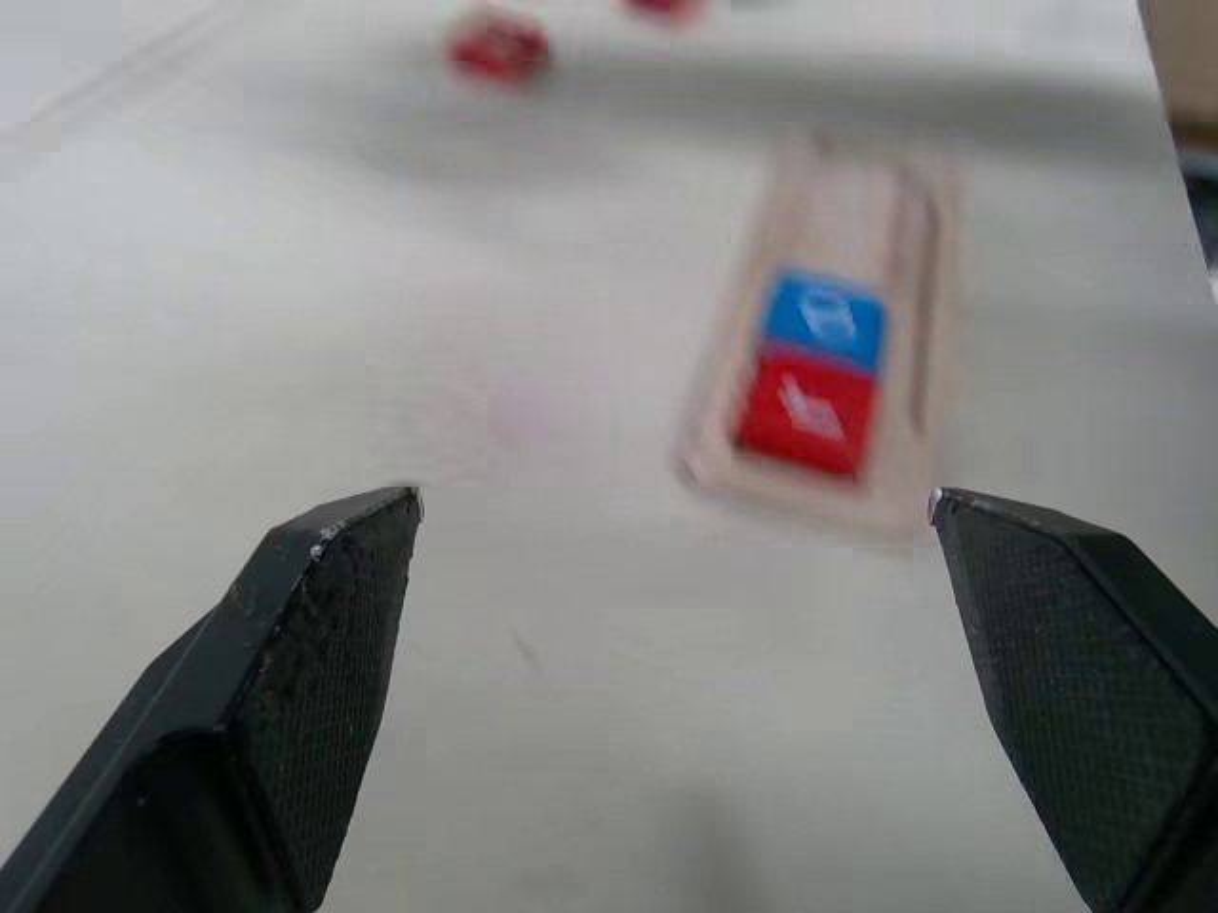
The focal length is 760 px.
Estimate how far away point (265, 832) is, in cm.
6.1
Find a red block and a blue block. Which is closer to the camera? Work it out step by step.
Red block: at (809, 409), depth ≈ 18.7 cm
Blue block: at (830, 318), depth ≈ 20.9 cm
Comparison: 18.7 < 20.9
Closer: red block
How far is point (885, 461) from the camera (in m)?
0.186
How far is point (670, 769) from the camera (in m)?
0.127
